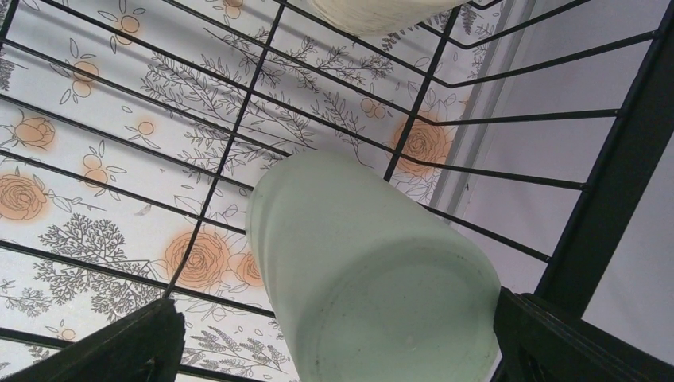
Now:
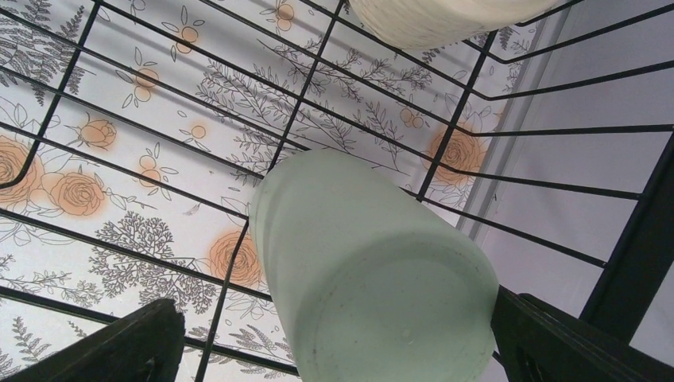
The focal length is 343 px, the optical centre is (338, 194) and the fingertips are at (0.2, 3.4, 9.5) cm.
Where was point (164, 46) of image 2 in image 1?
[102, 37]
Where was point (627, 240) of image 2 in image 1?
[571, 232]
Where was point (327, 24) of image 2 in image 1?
[275, 10]
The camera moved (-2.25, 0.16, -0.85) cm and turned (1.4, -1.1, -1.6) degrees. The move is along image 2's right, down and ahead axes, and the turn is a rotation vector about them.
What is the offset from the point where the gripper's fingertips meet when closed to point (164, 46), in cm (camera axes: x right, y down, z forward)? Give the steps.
Match in image 1: (102, 37)
Lens distortion: small
Without the rotation = (102, 37) rotated by (-1.4, 1.1, 1.6) degrees = (118, 43)
Parallax in x = 118 - 164 = -46 px
Pixels from centre = 118 - 338 = -220 px
Depth = (focal length · move right - pixels from centre · move ahead) / parallax = (343 · (-2.25) - (-220) · (-0.85)) / (-46) = (-771.75 - 187) / (-46) = -958.75 / (-46) = 20.8 cm
Right of the camera ≈ -10.7 cm
Down from the camera ≈ -9.1 cm
Offset = (right, down, depth) - fingertips = (-10.7, -9.1, 20.8) - (0.2, 3.4, 9.5) = (-10.9, -12.5, 11.3) cm
Is that point where the fingertips would close? no
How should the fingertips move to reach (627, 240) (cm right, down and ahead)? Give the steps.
Match in image 1: (571, 232)
Lens distortion: small
Without the rotation = (571, 232) rotated by (-1.4, 1.1, 1.6) degrees = (580, 248)
Parallax in x = 580 - 627 = -47 px
Pixels from centre = 580 - 338 = 242 px
Depth = (focal length · move right - pixels from centre · move ahead) / parallax = (343 · (-2.25) - 242 · (-0.85)) / (-47) = (-771.75 - (-205.7)) / (-47) = -566.05 / (-47) = 12.0 cm
Right of the camera ≈ 10.3 cm
Down from the camera ≈ 1.7 cm
Offset = (right, down, depth) - fingertips = (10.3, 1.7, 12.0) - (0.2, 3.4, 9.5) = (10.1, -1.7, 2.5) cm
Is that point where the fingertips would close? no
